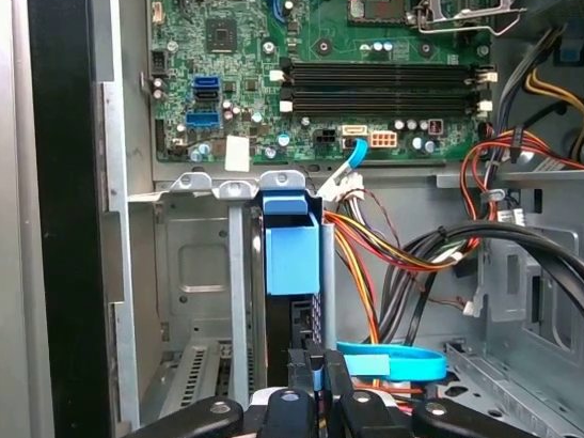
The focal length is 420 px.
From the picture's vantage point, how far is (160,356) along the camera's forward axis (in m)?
0.31

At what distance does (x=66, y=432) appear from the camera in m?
0.14

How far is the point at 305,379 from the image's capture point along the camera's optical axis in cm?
13.6

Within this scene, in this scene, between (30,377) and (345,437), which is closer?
(345,437)

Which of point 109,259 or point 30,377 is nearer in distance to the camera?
point 109,259

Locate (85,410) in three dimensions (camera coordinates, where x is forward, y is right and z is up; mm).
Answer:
(146, -72, -66)

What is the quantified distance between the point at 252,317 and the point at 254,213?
0.142 ft

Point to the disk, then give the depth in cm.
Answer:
(290, 254), 16.6 cm

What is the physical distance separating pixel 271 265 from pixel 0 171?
252 millimetres

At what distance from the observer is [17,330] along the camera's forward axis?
31.2cm

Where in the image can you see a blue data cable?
[390, 360]

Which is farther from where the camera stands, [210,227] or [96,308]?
[210,227]

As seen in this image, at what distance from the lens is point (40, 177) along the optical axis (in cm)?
13.8

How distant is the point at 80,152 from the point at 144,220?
0.504 feet

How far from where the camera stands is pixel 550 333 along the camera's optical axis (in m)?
0.33

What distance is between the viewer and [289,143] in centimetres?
30.5

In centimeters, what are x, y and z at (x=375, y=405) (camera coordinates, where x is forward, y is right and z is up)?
(11.2, 2.2, -4.9)

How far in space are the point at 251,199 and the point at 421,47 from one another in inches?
8.61

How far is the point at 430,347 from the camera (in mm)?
344
